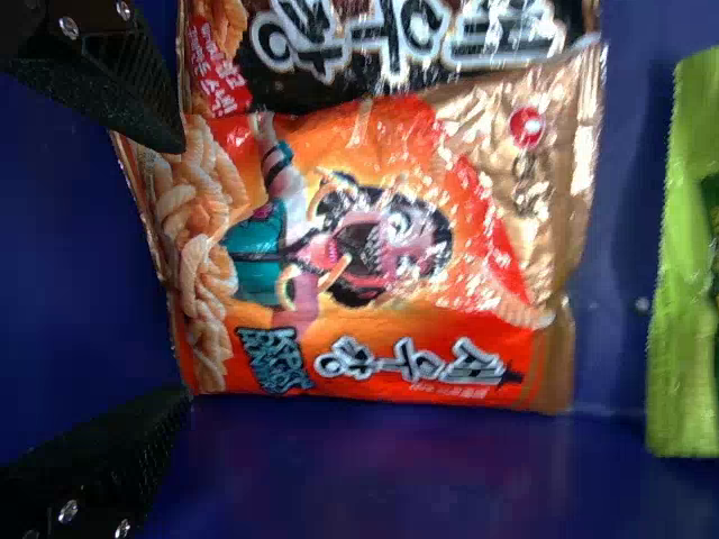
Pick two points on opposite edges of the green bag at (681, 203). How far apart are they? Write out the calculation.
Actual size ≈ 16.5 cm
Edges: (681, 61), (681, 457)
Apparent size = 457 - 61 = 396 px
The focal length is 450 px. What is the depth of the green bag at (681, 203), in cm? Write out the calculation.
Distance = focal length · actual size / apparent size = 450 · 16.5 / 396 = 18.8 cm
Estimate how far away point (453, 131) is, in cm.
17.7
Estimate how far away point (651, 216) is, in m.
0.205
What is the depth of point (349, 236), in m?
0.193
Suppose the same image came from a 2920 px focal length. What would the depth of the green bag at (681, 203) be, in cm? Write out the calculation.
Distance = focal length · actual size / apparent size = 2920 · 16.5 / 396 = 121.7 cm
